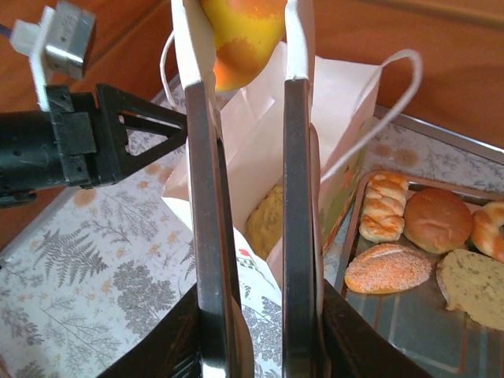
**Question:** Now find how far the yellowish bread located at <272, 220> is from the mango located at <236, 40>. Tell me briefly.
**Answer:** Roughly 346 millimeters.

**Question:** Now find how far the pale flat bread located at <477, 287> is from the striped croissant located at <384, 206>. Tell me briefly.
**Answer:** Roughly 154 millimeters.

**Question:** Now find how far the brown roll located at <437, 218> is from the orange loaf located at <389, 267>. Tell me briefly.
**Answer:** Roughly 102 millimeters.

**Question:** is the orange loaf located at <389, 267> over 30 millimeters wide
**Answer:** yes

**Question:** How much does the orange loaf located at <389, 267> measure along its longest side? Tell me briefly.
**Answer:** About 112 millimeters, I think.

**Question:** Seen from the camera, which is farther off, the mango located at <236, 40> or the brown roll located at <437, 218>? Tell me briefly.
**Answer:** The brown roll, I'd say.

